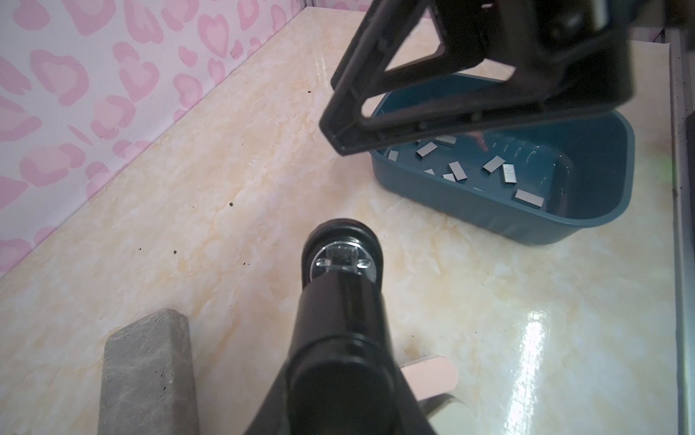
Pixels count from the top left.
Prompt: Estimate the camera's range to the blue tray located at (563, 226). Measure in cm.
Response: 20.2

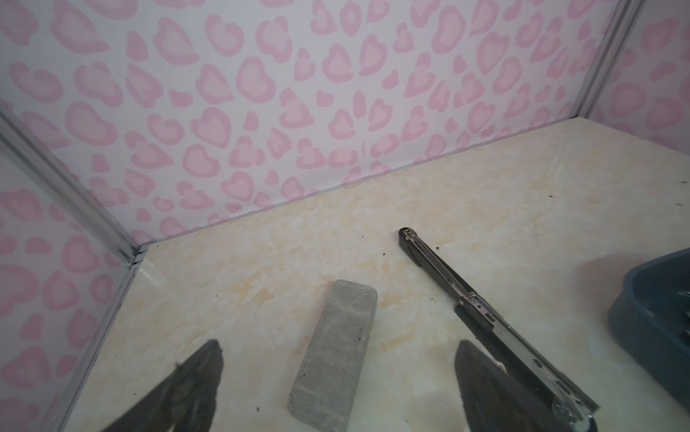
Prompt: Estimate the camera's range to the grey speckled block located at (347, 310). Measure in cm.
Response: 32.4

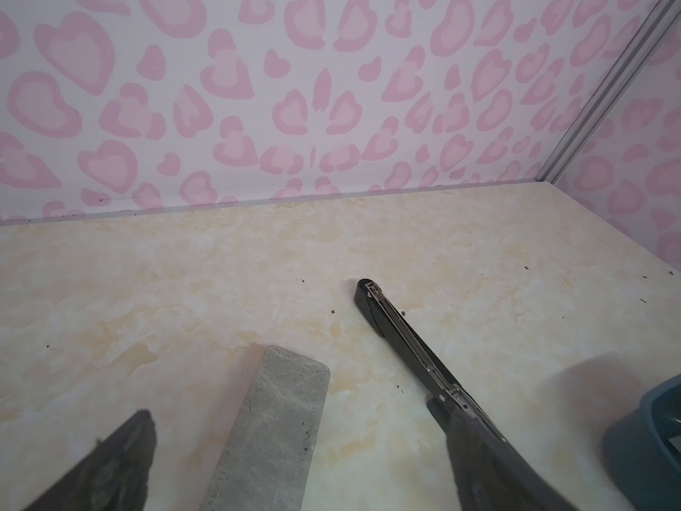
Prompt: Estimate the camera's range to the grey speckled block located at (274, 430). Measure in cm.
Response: 23.6

